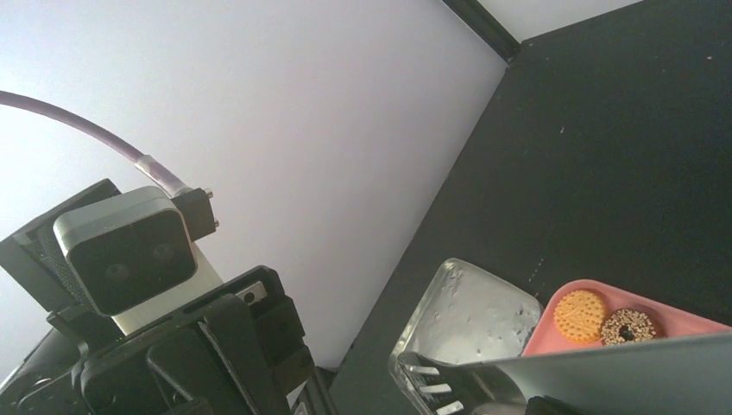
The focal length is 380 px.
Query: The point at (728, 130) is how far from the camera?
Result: Looks like 32.6 cm.
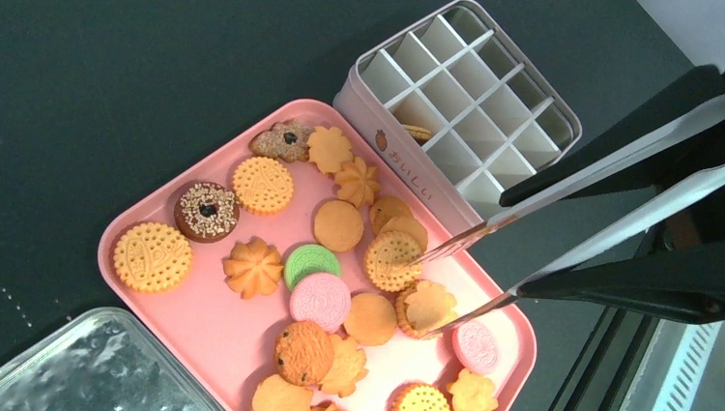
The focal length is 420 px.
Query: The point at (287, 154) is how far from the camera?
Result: Looks like 33.8 cm.
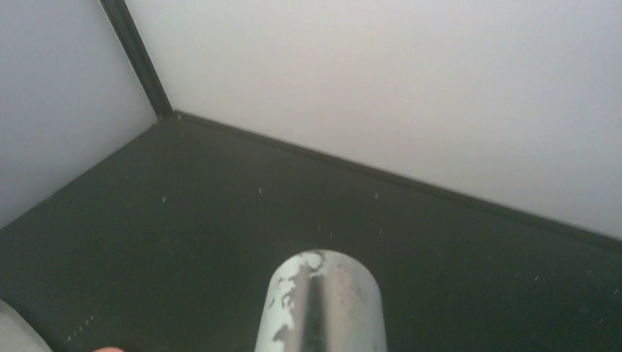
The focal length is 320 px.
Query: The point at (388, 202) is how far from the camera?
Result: Looks like 44.8 cm.
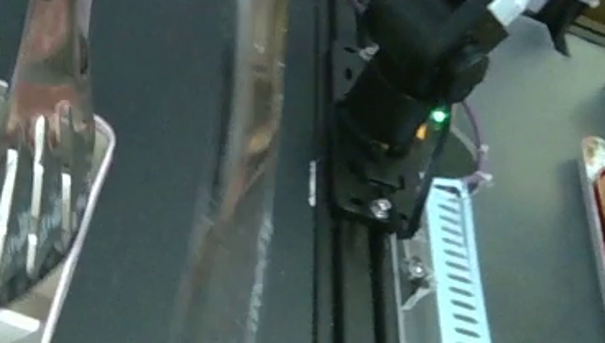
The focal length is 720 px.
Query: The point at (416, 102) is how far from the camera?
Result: Looks like 53.0 cm.
